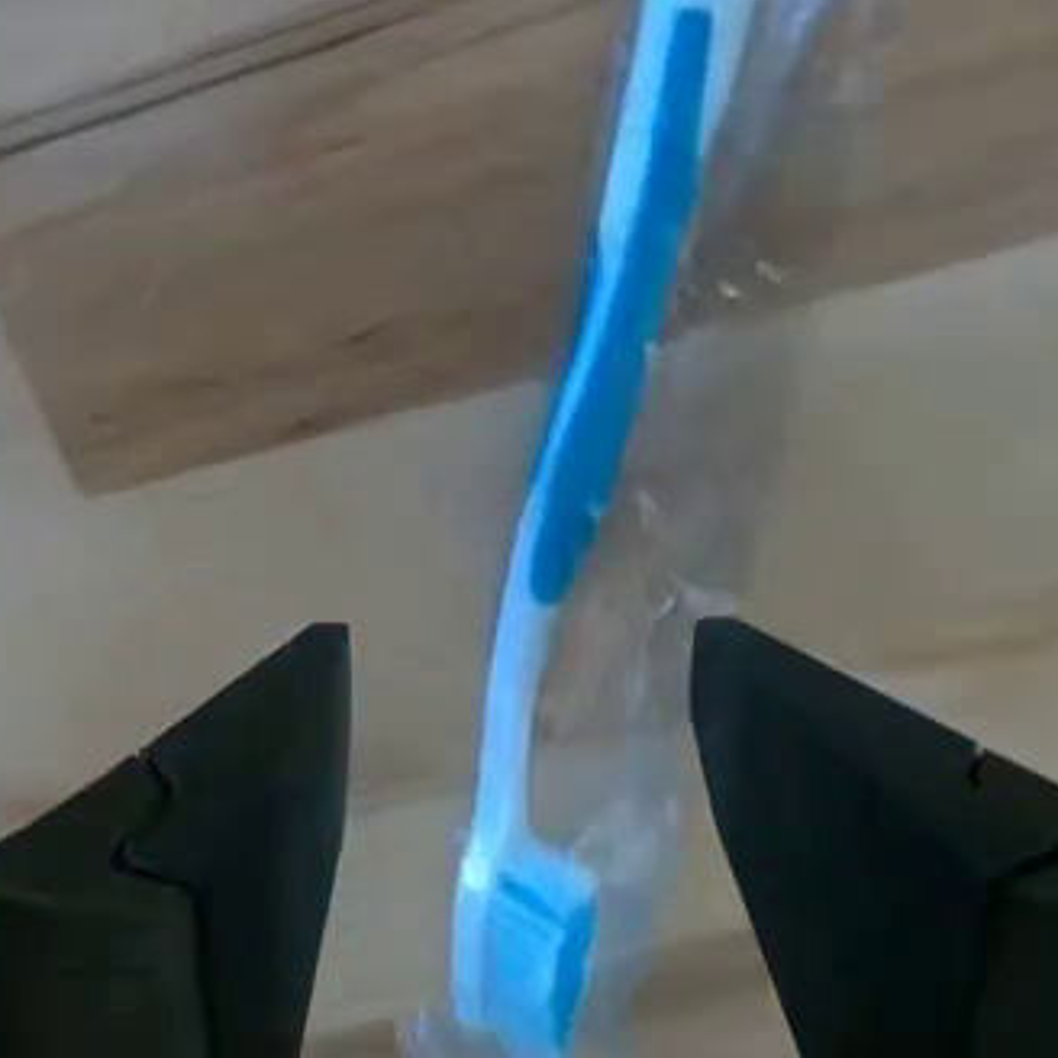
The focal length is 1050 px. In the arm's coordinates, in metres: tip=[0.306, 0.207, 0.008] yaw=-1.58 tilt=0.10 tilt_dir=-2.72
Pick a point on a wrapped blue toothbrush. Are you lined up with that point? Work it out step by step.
Wrapped blue toothbrush: pixel (598, 511)
Spot straight below the gripper: (521, 561)
Offset right in the picture ≈ 0.009 m
Offset up in the picture ≈ 0.006 m
Picture right, in the arm's axes = (cos(yaw), sin(yaw)) = (cos(-1.58), sin(-1.58)) = (-0.009, -1.000)
Picture up, in the arm's axes = (-sin(yaw), cos(yaw)) = (1.000, -0.009)
Move = offset right × picture right + offset up × picture up = 0.009 × (-0.009, -1.000) + 0.006 × (1.000, -0.009) = (0.006, -0.009) m
Target = tip + move = (0.306, 0.207) + (0.006, -0.009) = (0.312, 0.198) m
Distance to move = √(0.006² + (-0.009)²) = 0.011 m
Lined up (within 0.02 m)? 0.011 < 0.02, so yes
